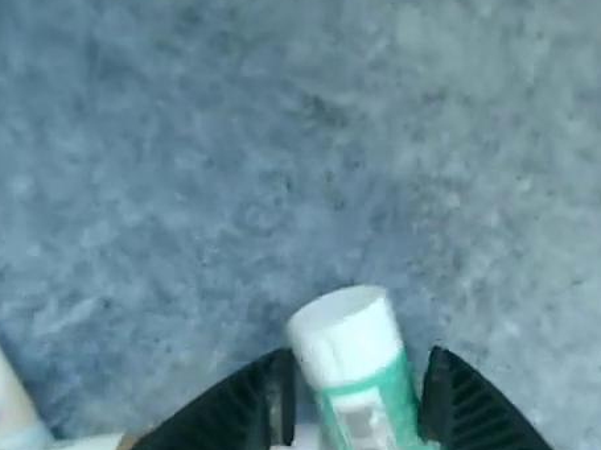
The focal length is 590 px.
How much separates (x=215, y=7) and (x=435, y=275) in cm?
6.8

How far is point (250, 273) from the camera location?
12.5 centimetres

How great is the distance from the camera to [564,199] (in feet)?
0.397

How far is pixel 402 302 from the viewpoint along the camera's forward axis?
0.125 metres

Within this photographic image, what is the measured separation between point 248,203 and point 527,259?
2.34 inches

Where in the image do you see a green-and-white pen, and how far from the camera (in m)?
(355, 389), 0.107 m

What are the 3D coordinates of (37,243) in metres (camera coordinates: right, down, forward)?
(-0.053, 0.004, 0.124)

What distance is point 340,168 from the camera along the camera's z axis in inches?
4.75

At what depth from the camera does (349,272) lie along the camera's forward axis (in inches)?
4.90

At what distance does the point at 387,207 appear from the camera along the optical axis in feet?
0.400

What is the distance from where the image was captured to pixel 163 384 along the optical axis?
129 mm

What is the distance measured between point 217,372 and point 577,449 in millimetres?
84

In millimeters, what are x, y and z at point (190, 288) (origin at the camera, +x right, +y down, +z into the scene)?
(-23, 13, 125)

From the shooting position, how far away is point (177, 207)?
0.402 feet
